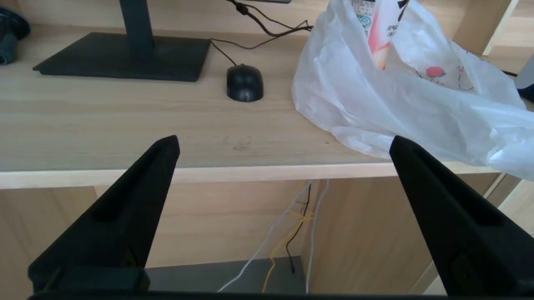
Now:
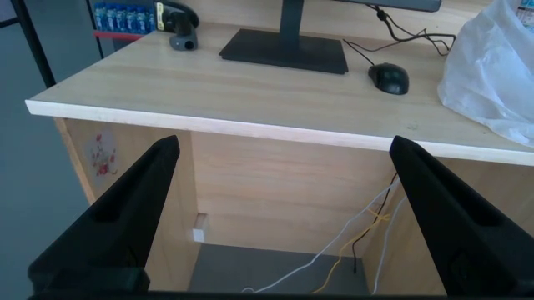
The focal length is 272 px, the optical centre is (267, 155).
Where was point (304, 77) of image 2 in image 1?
[140, 89]
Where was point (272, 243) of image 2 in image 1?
[205, 256]
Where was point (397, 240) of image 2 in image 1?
[322, 237]
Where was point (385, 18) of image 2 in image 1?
[247, 12]
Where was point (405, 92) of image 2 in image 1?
[260, 97]
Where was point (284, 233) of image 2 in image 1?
[215, 244]
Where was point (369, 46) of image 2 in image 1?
[246, 43]
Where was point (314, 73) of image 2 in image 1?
[158, 83]
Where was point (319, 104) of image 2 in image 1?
[132, 127]
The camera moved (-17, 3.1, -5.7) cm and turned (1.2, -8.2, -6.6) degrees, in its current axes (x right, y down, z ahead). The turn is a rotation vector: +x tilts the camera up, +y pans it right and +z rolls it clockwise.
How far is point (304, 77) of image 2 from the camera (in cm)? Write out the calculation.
Match in image 1: (140, 89)
Lens distortion: small
Without the rotation = (140, 89) rotated by (-1.2, 8.2, 6.6) degrees = (193, 87)
Shift in x = 193 - 304 = -111 px
Pixels from centre = 193 - 267 = -74 px
Depth = (focal length * move right - pixels from centre * move ahead) / shift = (272 * (-17) - (-74) * (-5.7)) / (-111) = (-4624 - 421.8) / (-111) = -5045.8 / (-111) = 45.5 cm
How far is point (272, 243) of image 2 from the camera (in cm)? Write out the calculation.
Match in image 1: (205, 256)
Lens distortion: small
Without the rotation = (205, 256) rotated by (-1.2, 8.2, 6.6) degrees = (233, 254)
Shift in x = 233 - 272 = -39 px
Pixels from centre = 233 - 267 = -34 px
Depth = (focal length * move right - pixels from centre * move ahead) / shift = (272 * (-17) - (-34) * (-5.7)) / (-39) = (-4624 - 193.8) / (-39) = -4817.8 / (-39) = 123.5 cm
